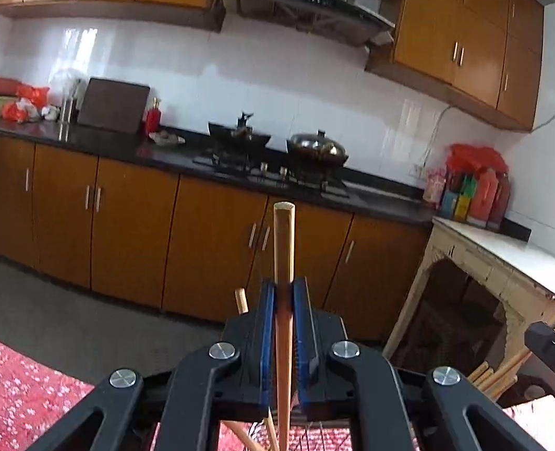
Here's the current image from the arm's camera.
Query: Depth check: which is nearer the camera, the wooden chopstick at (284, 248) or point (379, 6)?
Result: The wooden chopstick at (284, 248).
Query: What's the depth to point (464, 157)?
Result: 176 cm.
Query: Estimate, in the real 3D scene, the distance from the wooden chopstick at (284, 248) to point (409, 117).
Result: 199 cm.
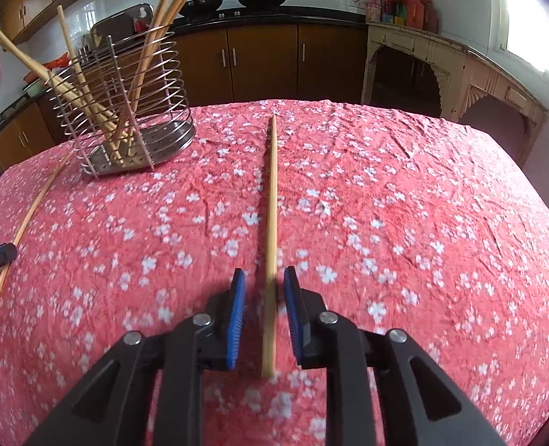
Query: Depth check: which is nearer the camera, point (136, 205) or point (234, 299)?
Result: Point (234, 299).
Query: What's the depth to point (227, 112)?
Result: 27 cm.
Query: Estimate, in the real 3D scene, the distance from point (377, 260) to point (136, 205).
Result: 19 cm.
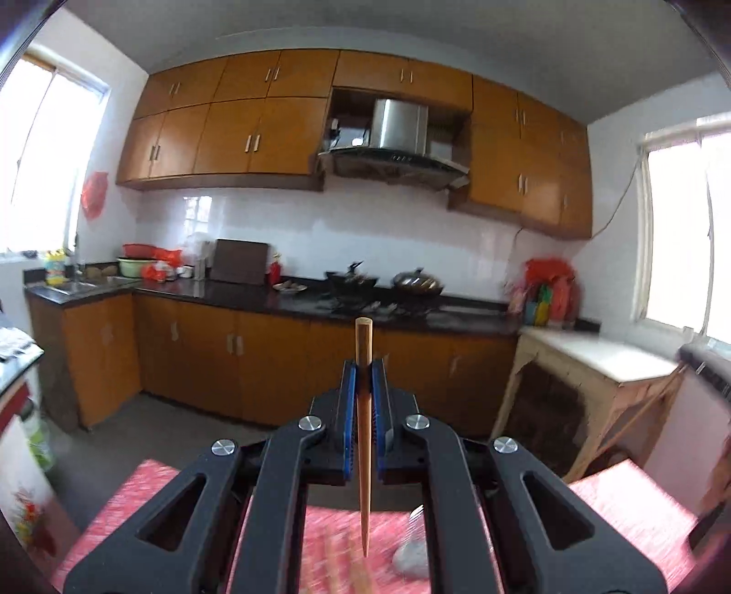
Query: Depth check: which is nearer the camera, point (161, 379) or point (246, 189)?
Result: Point (161, 379).
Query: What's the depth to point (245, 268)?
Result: 178 cm.
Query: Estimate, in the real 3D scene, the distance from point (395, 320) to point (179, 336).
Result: 120 cm.
